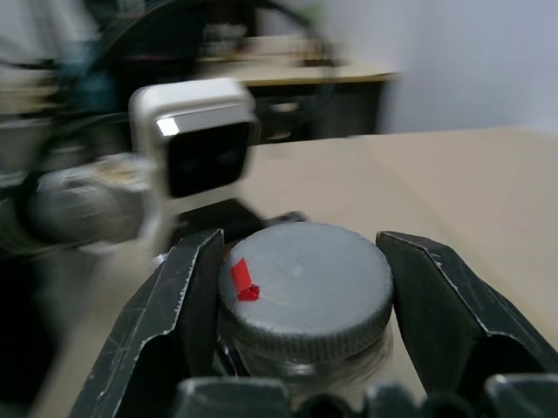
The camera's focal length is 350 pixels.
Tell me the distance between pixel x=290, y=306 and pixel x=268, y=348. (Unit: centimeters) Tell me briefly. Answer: In the real scene, pixel x=290, y=306 and pixel x=268, y=348 are separated by 1.1 cm, point to point.
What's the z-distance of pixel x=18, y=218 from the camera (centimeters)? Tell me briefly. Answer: The depth of pixel x=18, y=218 is 25.0 cm.
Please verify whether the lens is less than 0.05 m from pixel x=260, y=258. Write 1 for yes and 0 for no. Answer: 0
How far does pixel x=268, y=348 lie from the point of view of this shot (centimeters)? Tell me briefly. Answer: The depth of pixel x=268, y=348 is 7.7 cm.
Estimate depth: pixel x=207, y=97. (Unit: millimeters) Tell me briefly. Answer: Measured from the camera, pixel x=207, y=97 is 137 mm away.
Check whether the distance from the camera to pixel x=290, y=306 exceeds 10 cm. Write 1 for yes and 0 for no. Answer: 0
